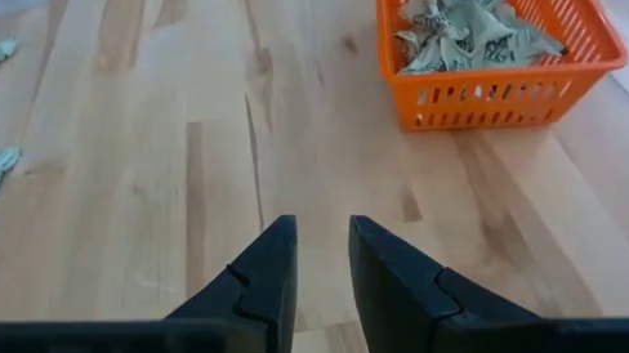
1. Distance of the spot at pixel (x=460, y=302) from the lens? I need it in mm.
65 mm.
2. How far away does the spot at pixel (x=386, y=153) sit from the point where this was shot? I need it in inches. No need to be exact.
10 in.
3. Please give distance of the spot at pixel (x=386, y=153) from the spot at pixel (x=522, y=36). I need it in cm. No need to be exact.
10 cm.
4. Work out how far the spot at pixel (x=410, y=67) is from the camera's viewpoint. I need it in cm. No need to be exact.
26 cm.
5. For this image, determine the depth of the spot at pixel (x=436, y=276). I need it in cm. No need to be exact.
7 cm.
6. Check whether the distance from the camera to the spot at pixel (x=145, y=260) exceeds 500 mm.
No.
